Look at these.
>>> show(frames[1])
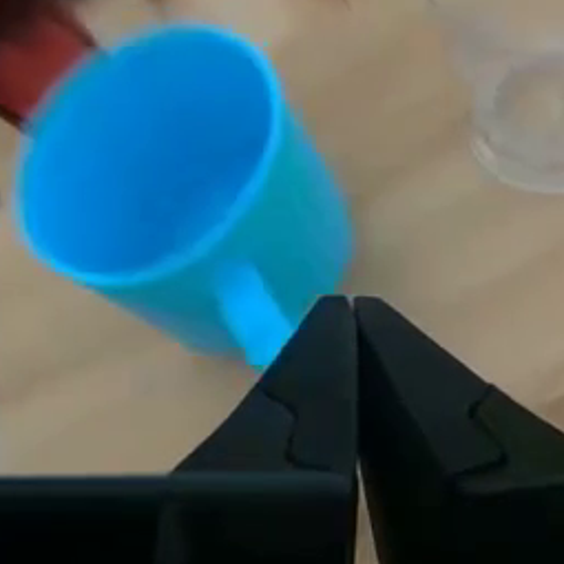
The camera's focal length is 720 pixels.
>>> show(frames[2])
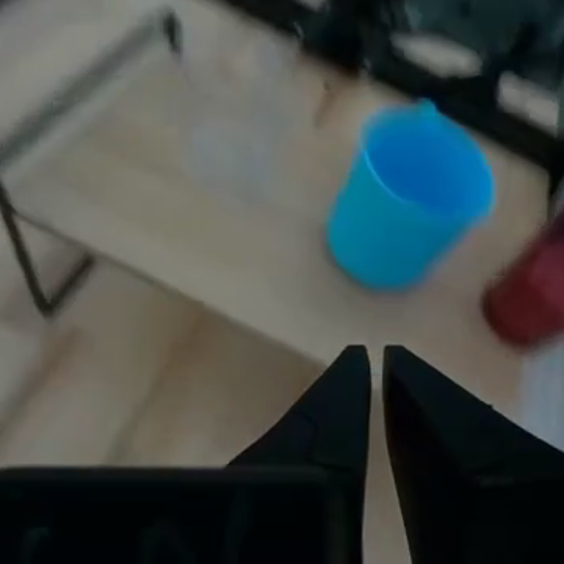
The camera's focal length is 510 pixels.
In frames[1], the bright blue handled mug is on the left.
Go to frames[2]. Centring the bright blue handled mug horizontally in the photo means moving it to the left.
